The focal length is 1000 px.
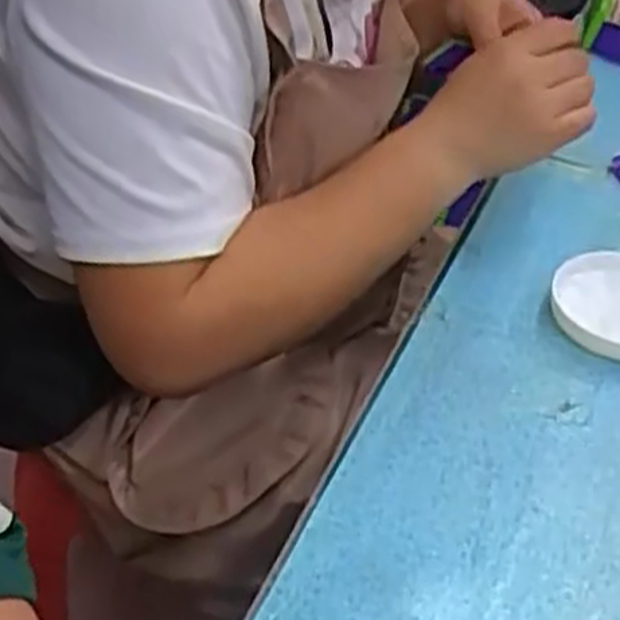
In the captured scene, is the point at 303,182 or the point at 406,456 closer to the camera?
the point at 406,456

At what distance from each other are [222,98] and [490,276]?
21.3 cm

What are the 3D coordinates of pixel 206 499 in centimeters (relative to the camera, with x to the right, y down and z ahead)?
(-7.7, 14.1, 74.7)

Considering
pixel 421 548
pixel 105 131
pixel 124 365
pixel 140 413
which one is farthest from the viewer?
pixel 140 413

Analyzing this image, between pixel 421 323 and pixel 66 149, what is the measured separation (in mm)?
239

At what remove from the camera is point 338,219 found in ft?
2.118

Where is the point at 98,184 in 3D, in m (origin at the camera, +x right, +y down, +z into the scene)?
(-0.122, -0.072, 0.583)

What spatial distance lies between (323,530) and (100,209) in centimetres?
22.7

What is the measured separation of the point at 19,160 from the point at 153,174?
0.521 feet

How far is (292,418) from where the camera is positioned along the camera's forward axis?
29.60 inches

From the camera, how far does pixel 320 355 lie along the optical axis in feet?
2.512

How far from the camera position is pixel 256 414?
0.762m

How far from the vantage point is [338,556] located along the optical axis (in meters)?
0.493

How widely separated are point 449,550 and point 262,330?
0.193 m

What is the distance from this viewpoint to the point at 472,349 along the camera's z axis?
0.616 meters

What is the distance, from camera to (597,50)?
36.22 inches

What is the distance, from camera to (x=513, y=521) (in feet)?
1.687

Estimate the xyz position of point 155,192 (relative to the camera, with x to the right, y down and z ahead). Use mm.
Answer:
(-88, -67, 573)

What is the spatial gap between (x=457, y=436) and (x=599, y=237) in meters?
0.219

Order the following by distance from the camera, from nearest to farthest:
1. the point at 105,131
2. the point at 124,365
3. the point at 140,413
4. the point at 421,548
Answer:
the point at 421,548 < the point at 105,131 < the point at 124,365 < the point at 140,413

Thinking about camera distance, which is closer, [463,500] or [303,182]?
[463,500]

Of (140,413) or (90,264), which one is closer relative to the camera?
(90,264)

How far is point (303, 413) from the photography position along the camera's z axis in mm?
749
